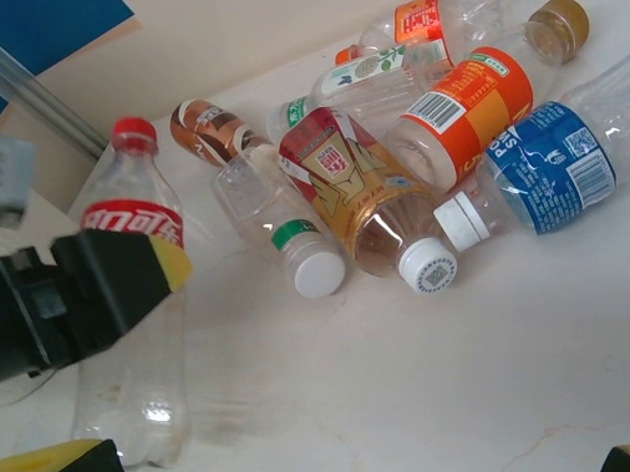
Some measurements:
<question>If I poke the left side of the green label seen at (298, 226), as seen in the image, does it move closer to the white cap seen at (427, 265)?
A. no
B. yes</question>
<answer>B</answer>
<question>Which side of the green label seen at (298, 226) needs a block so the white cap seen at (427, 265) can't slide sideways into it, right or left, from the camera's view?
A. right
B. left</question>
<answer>A</answer>
